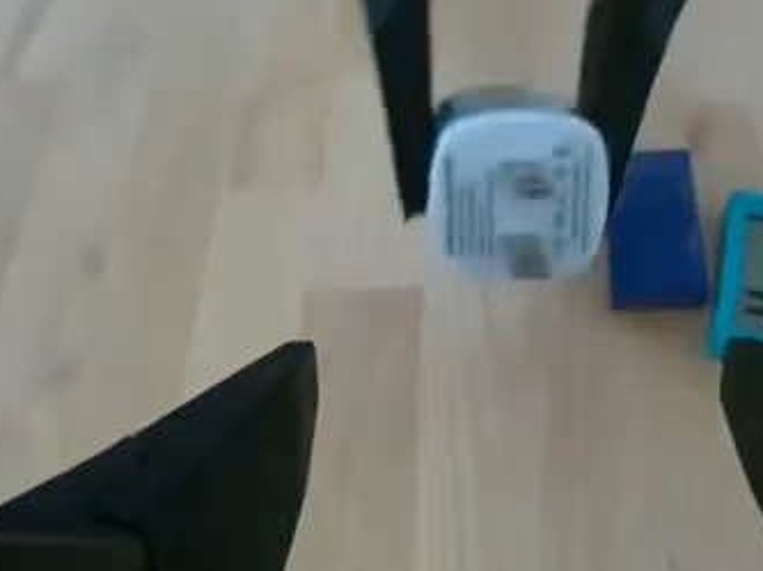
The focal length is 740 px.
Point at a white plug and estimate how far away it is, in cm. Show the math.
Position in the image: (521, 161)
Edges: (429, 183), (608, 183)
Size in pixels = 608 - 429 = 179 px
Actual size ~ 2.9 cm
Distance from the camera = focal length * actual size / size in pixels = 740 * 2.9 / 179 = 12.0 cm
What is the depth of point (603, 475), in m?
0.25
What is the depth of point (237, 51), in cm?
37.0
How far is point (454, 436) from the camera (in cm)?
26.3
